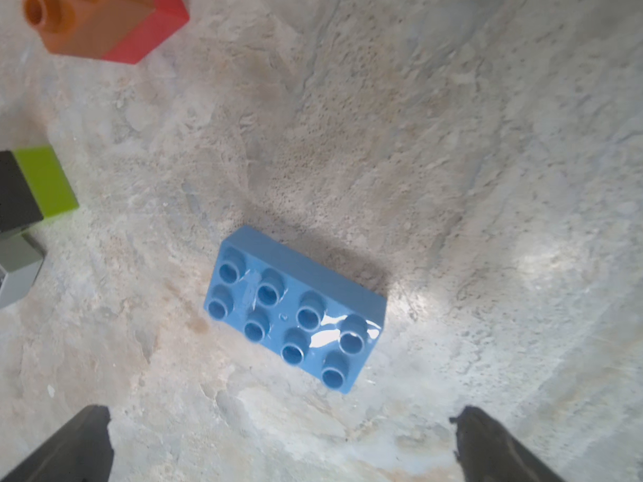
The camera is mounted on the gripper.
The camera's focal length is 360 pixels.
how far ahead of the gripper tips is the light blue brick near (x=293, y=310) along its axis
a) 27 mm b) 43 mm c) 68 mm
b)
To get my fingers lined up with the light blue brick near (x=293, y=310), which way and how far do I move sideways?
4 mm to the right
